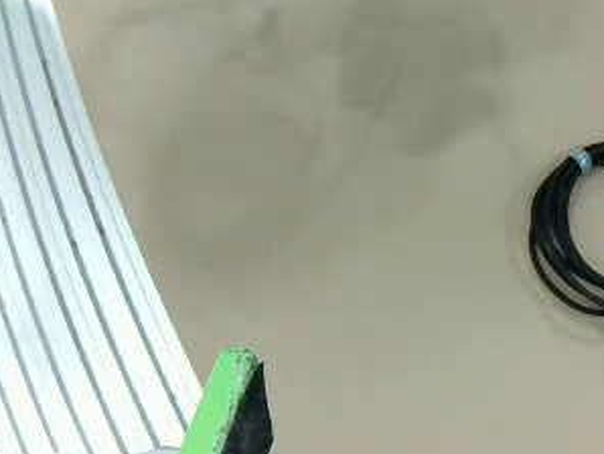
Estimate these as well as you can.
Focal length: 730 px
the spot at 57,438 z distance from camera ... 0.62 m
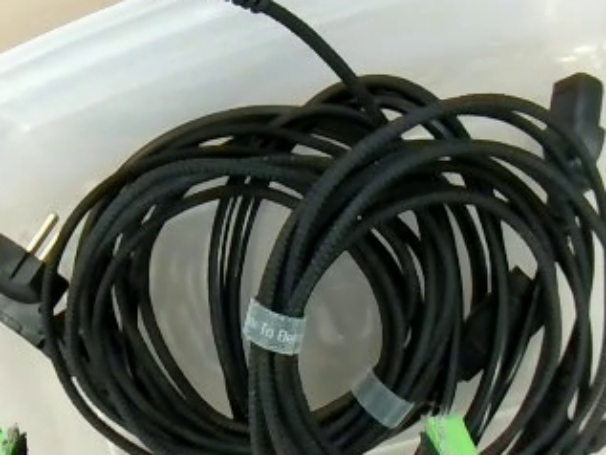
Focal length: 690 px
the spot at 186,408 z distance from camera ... 0.22 m
